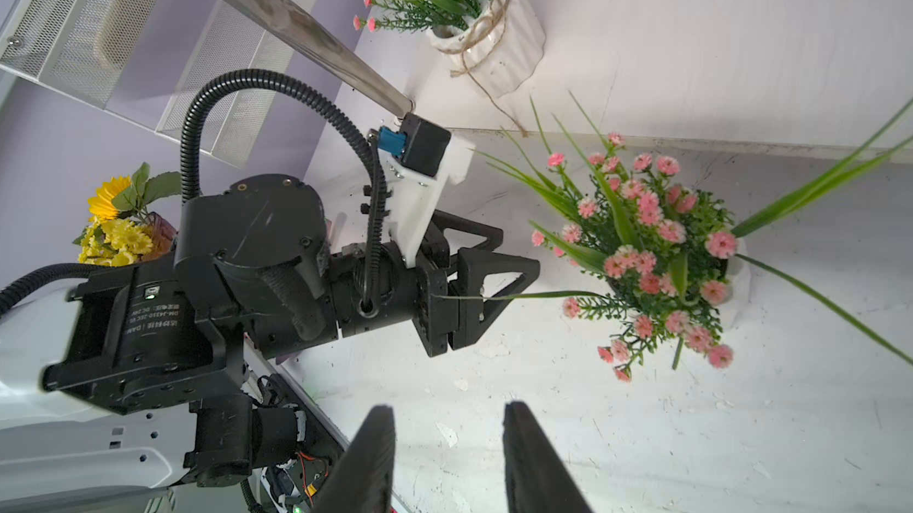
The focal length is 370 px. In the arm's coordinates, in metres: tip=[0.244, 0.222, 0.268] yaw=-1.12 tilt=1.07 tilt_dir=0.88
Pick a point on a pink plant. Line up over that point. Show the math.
Pink plant: pixel (722, 242)
Where the gripper would land: (646, 417)
Offset right in the picture ≈ 0.072 m
Offset up in the picture ≈ 0.063 m
Picture right, in the arm's axes = (cos(yaw), sin(yaw)) = (cos(-1.12), sin(-1.12)) = (0.436, -0.900)
Picture up, in the arm's axes = (-sin(yaw), cos(yaw)) = (0.900, 0.436)
Move = offset right × picture right + offset up × picture up = 0.072 × (0.436, -0.900) + 0.063 × (0.900, 0.436) = (0.088, -0.037) m
New position = tip + move = (0.244, 0.222) + (0.088, -0.037) = (0.332, 0.185) m
Length of the move = √(0.088² + (-0.037)²) = 0.095 m
Lined up to begin with (within 0.02 m)? 0.095 ≥ 0.02, so no
